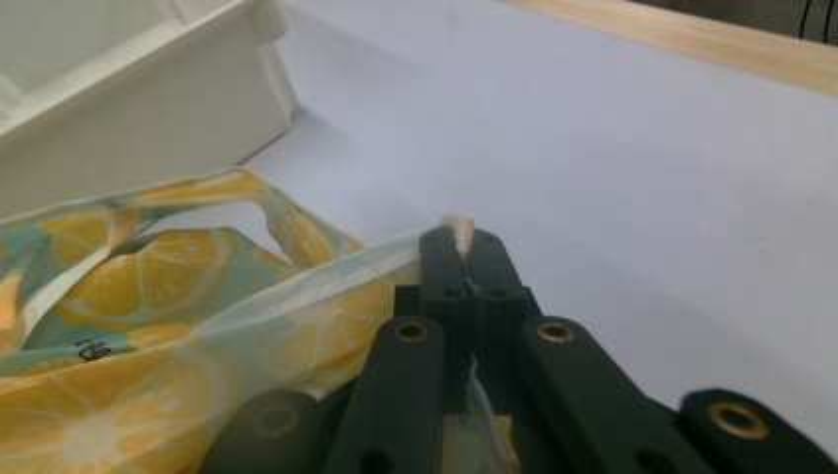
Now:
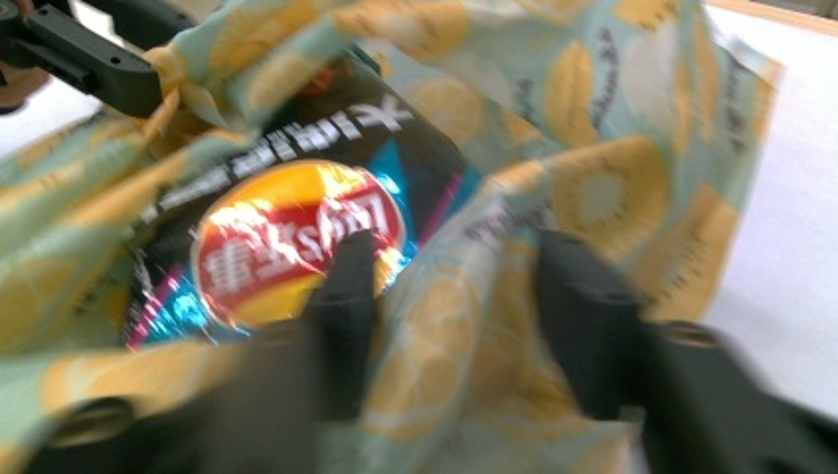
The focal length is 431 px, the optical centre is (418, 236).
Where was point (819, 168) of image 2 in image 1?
out of view
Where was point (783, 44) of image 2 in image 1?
out of view
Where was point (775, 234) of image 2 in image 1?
out of view
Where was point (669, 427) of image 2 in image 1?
on the gripper
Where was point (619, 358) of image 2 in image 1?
on the gripper
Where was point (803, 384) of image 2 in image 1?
out of view
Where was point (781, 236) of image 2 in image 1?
out of view
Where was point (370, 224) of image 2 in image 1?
out of view
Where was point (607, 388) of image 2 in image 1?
on the gripper
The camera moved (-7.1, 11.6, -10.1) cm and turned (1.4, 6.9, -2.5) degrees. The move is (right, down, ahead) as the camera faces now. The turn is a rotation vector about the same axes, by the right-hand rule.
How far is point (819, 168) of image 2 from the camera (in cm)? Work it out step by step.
Same point in image 1: out of view, so can't triangulate
Estimated depth ≈ 21.8 cm
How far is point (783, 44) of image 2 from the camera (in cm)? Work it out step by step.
Same point in image 1: out of view, so can't triangulate
Estimated depth ≈ 28.4 cm
